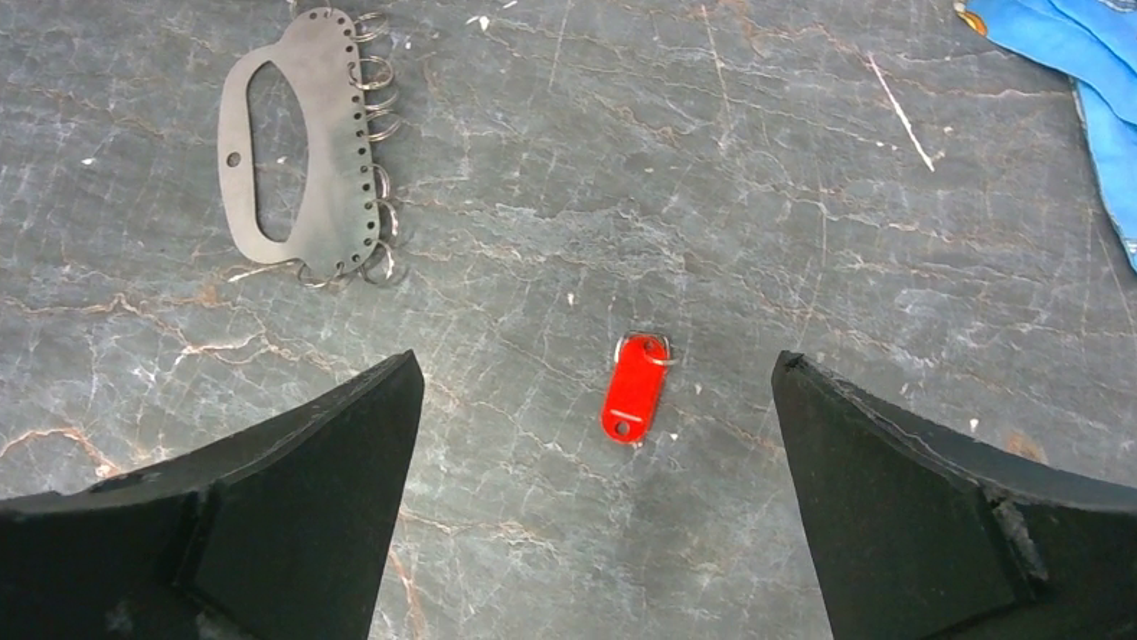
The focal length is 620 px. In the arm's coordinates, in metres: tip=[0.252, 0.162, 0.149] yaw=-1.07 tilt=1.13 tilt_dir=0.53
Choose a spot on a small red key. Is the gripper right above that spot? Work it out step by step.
Small red key: at (643, 350)
Where the gripper would land: (614, 405)
Offset right in the image ≈ 0.013 m
Offset up in the image ≈ 0.025 m
Image right, in the arm's axes = (cos(yaw), sin(yaw)) = (cos(-1.07), sin(-1.07)) = (0.480, -0.877)
Image up, in the arm's axes = (-sin(yaw), cos(yaw)) = (0.877, 0.480)
Move = offset right × image right + offset up × image up = 0.013 × (0.480, -0.877) + 0.025 × (0.877, 0.480) = (0.028, 0.001) m
Goal = tip + move = (0.252, 0.162) + (0.028, 0.001) = (0.280, 0.163) m
Length of the move = √(0.028² + 0.001²) = 0.028 m
Lined up (within 0.02 m)? 0.028 ≥ 0.02, so no
